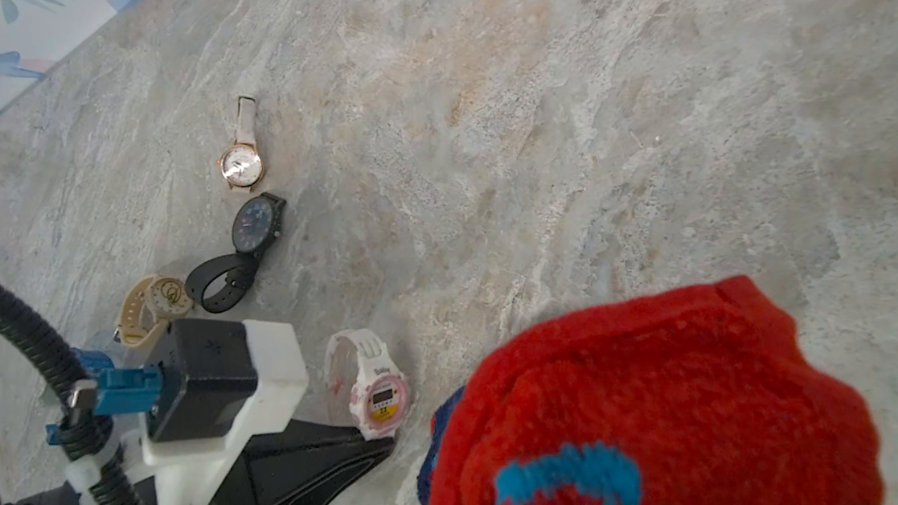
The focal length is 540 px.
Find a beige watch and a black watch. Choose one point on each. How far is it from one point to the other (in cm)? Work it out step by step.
Beige watch: at (239, 163), depth ~ 39.7 cm
Black watch: at (255, 230), depth ~ 38.3 cm
Gap across the image ~ 4.9 cm
Depth gap = 39.7 - 38.3 = 1.4 cm
Distance = sqrt(gap across the image**2 + depth gap**2) = sqrt(4.9**2 + 1.4**2) = 5.1 cm
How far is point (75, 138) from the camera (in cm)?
56.4
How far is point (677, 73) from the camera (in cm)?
27.3
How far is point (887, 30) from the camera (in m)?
0.233
